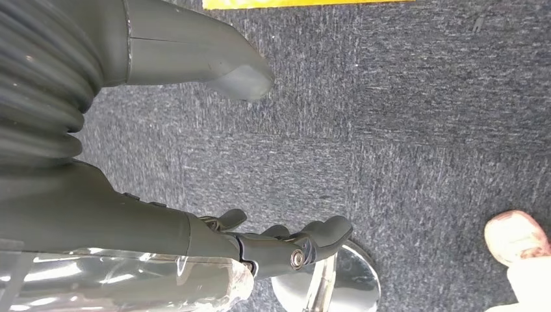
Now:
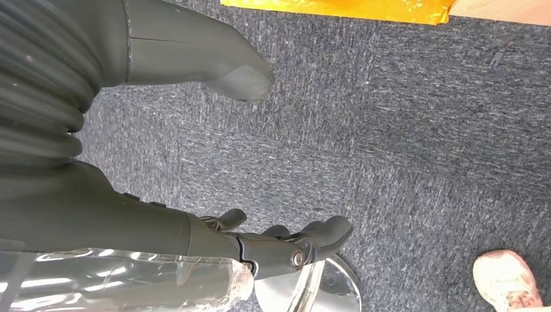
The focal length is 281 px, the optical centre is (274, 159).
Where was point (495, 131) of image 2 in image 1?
[487, 95]
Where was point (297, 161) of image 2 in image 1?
[298, 152]
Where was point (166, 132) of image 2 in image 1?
[165, 142]
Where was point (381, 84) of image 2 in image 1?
[370, 65]
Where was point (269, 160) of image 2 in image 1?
[270, 155]
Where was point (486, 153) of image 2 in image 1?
[481, 118]
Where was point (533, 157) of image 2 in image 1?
[526, 115]
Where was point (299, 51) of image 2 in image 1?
[286, 43]
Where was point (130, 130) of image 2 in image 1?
[129, 146]
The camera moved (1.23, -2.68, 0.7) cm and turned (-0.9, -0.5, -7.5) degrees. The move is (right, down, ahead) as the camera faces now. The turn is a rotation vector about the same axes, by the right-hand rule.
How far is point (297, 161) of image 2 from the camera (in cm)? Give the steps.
Match in image 1: (298, 152)
Lens distortion: small
Corrected for the turn = (298, 152) rotated by (0.9, 0.5, 7.5) degrees = (301, 151)
Shift in y = 151 − 161 = -10 px
Pixels from centre = 151 − 159 = -8 px
Depth = (focal length × move down − pixels from centre × move ahead) ÷ shift = (281 × (-2.68) − (-8) × 0.7) ÷ (-10) = (-753.08 − (-5.6)) ÷ (-10) = -747.48 ÷ (-10) = 74.7 cm
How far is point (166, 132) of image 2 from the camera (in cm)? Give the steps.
Match in image 1: (165, 142)
Lens distortion: small
Corrected for the turn = (165, 142) rotated by (0.9, 0.5, 7.5) degrees = (171, 124)
Shift in y = 124 − 132 = -8 px, too small to triangulate
Depth by eye ≈ 86.8 cm
